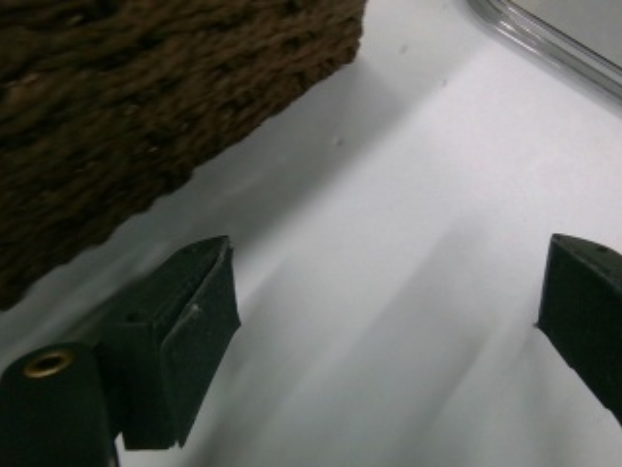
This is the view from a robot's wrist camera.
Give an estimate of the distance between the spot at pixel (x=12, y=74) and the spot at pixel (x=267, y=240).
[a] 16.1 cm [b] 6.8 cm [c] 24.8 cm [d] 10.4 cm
b

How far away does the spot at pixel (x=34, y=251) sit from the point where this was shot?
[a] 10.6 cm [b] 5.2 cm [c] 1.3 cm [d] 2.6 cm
a

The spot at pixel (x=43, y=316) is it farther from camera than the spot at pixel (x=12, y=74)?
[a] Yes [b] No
a

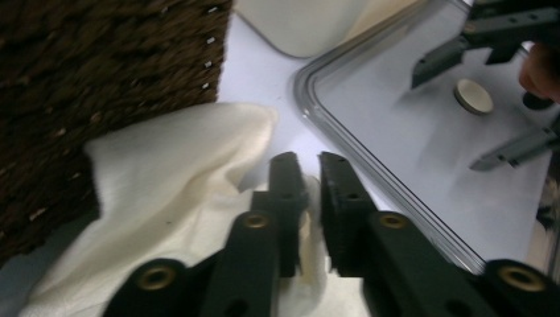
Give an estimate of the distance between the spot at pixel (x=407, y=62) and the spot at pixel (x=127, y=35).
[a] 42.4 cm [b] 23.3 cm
b

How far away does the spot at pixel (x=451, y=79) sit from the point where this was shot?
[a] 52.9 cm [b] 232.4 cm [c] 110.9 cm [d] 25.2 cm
d

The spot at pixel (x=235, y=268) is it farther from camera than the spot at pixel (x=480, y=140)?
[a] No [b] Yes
a

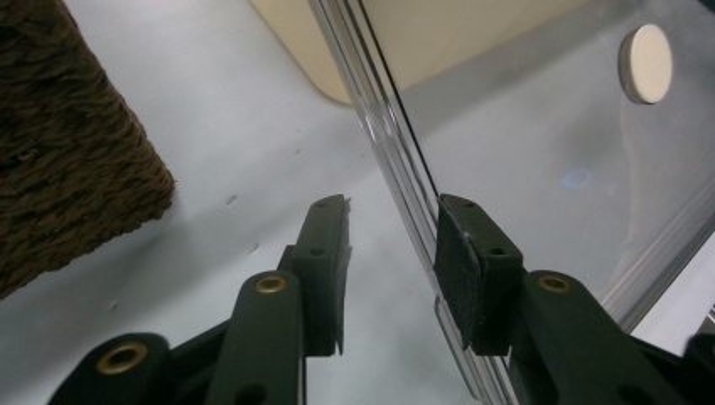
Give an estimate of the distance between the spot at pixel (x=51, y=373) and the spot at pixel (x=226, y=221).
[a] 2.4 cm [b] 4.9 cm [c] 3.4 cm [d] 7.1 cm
d

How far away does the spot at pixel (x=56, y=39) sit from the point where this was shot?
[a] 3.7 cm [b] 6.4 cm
b

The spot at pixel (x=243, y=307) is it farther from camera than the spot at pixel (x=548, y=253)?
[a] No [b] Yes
a

